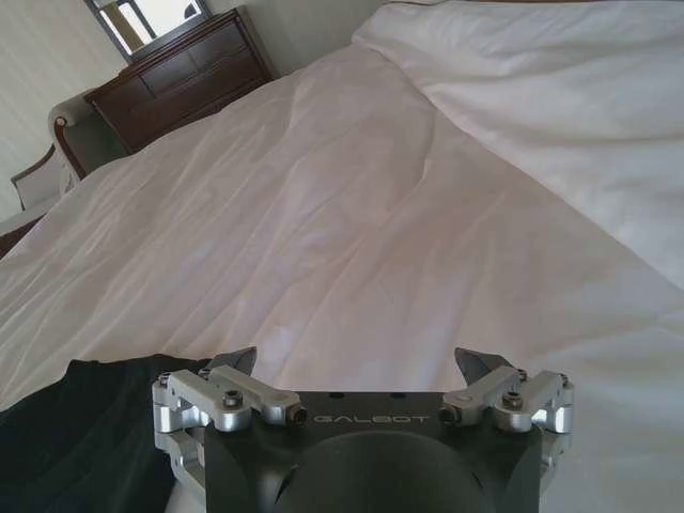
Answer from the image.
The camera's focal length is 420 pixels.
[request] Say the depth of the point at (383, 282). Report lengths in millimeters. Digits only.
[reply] 327
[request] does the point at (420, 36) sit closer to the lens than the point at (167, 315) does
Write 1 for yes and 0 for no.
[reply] 0
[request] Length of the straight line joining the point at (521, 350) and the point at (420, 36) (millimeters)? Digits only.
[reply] 721
